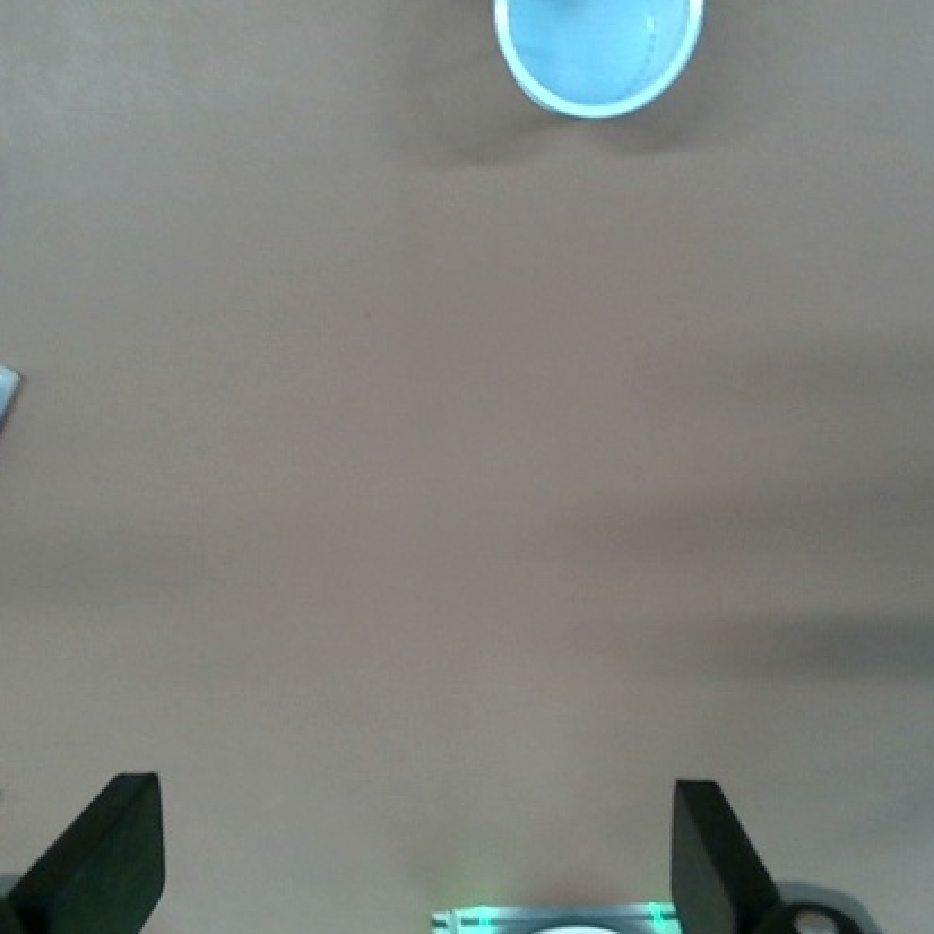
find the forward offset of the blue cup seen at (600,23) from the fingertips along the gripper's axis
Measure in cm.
Roughly 33.4cm
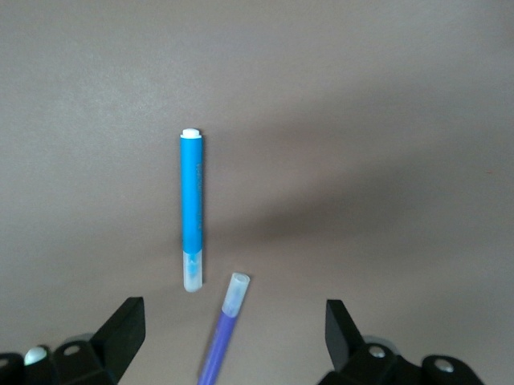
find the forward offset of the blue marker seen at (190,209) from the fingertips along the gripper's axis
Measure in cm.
Roughly 8.4cm
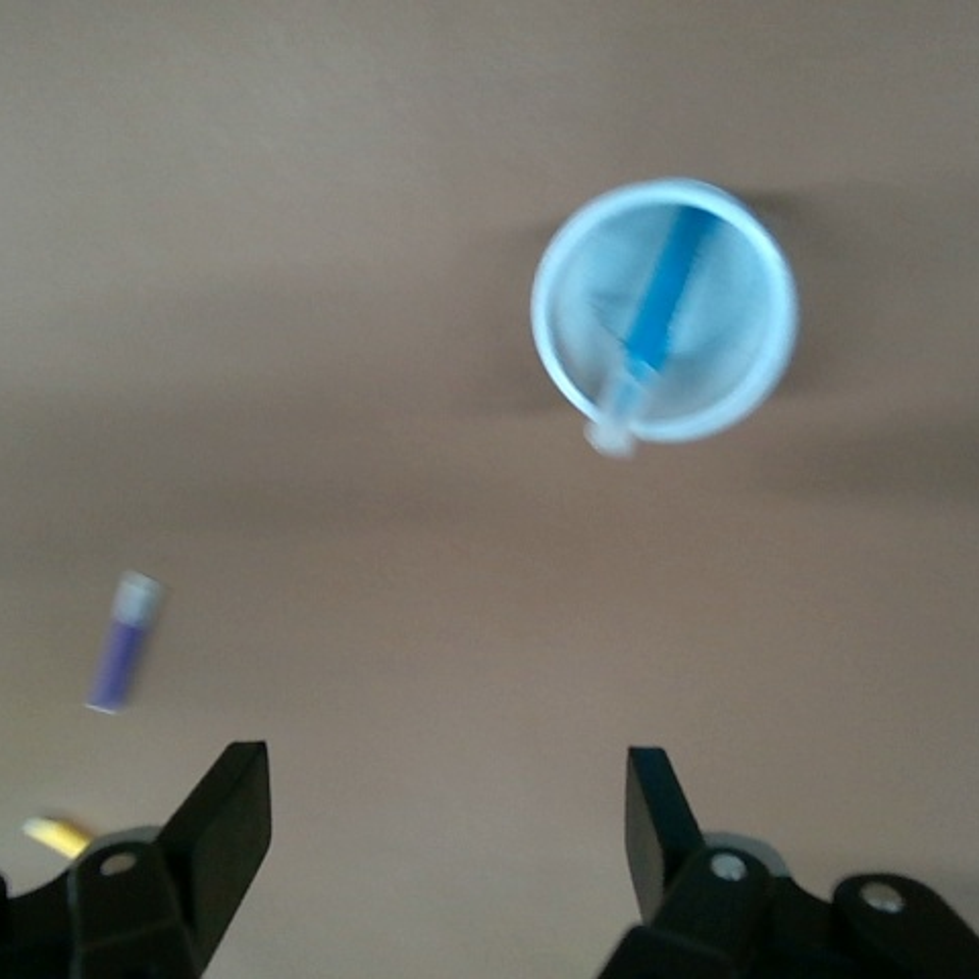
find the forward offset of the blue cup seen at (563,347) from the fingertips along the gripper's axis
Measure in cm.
Roughly 15.9cm
